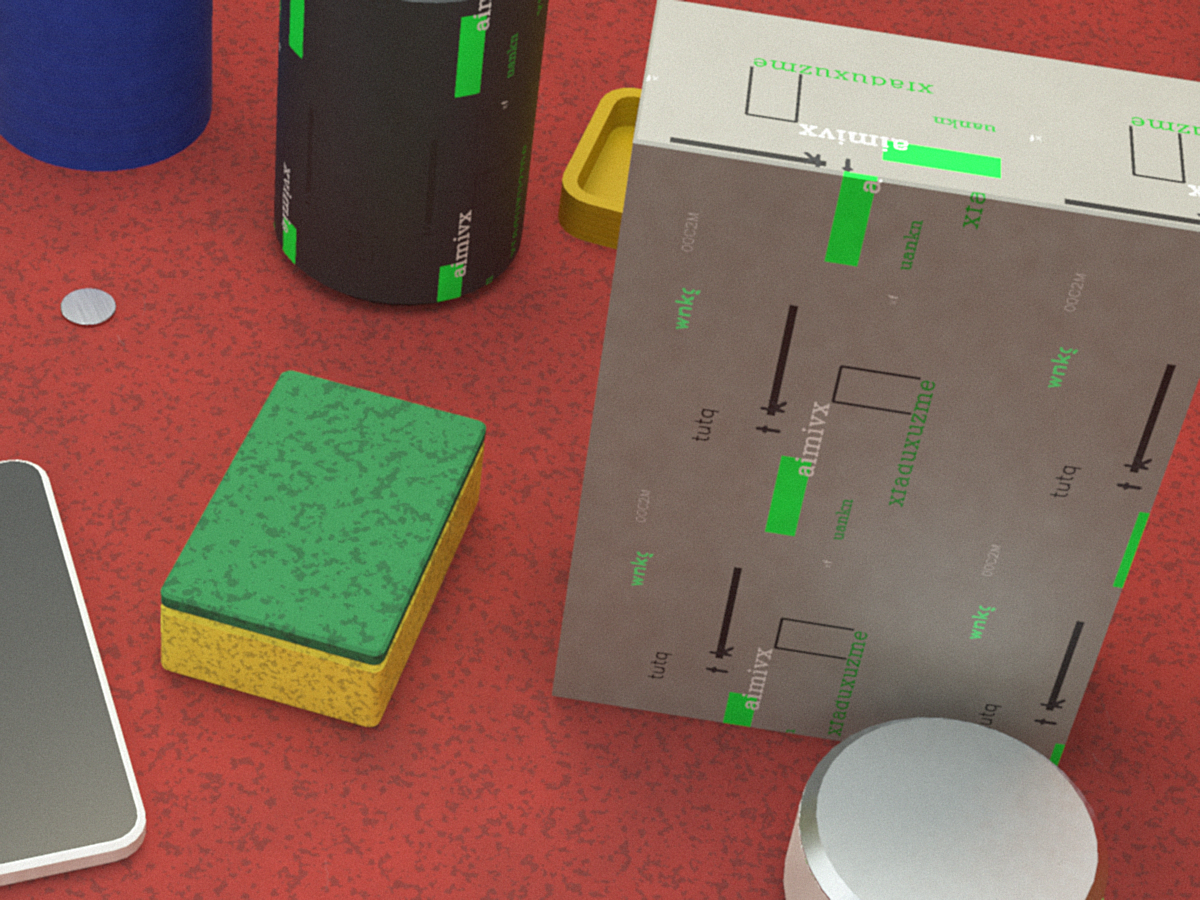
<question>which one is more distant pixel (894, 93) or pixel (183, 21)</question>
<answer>pixel (183, 21)</answer>
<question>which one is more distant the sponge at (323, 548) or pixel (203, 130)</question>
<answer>pixel (203, 130)</answer>
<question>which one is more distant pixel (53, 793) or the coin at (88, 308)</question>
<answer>the coin at (88, 308)</answer>
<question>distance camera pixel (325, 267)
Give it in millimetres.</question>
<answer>863mm</answer>
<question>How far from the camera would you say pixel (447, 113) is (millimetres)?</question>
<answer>814mm</answer>
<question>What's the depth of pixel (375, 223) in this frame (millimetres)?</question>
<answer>843mm</answer>
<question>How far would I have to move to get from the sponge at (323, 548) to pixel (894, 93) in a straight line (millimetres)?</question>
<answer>219mm</answer>
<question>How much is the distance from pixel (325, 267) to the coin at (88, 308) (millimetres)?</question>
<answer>80mm</answer>
